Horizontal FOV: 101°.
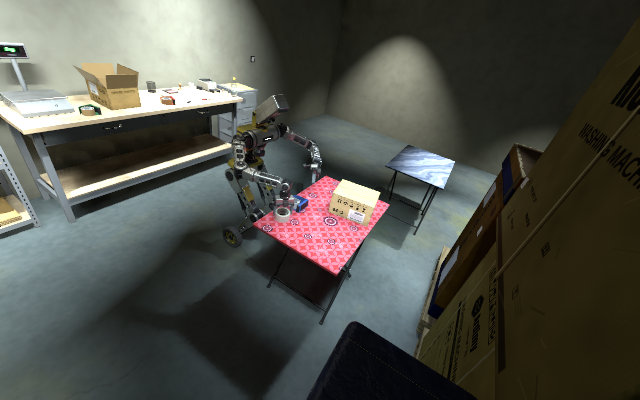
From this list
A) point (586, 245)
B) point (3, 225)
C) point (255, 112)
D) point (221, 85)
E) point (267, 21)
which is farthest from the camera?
point (267, 21)

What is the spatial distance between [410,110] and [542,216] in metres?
5.15

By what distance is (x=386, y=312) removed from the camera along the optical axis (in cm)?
214.3

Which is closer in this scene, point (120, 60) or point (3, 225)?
point (3, 225)

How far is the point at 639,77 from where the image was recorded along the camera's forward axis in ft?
2.34

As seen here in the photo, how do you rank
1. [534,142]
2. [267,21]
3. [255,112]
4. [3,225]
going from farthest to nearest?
[534,142]
[267,21]
[3,225]
[255,112]

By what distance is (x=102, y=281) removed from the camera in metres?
1.92

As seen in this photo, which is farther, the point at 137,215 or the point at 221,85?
the point at 221,85

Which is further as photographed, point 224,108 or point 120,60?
point 224,108

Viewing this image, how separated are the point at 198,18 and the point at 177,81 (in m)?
0.74

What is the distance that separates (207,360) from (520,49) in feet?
19.25

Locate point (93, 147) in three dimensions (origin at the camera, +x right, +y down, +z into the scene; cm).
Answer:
(-230.5, -53.4, 268.7)

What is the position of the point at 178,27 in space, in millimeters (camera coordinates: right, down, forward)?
(-1546, -1884, 2885)

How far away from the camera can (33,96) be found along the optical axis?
6.440 ft

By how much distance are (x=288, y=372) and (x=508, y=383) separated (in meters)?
1.38

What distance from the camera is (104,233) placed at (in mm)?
2276

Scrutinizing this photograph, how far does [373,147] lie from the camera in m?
5.21

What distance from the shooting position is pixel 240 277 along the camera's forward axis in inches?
85.12

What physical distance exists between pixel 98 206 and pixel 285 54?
11.661ft

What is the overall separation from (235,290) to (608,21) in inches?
233.86

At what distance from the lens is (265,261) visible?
7.702 ft

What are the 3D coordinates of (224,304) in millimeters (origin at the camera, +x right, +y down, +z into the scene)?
(-703, 769, 1944)

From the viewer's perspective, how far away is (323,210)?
1.85 meters
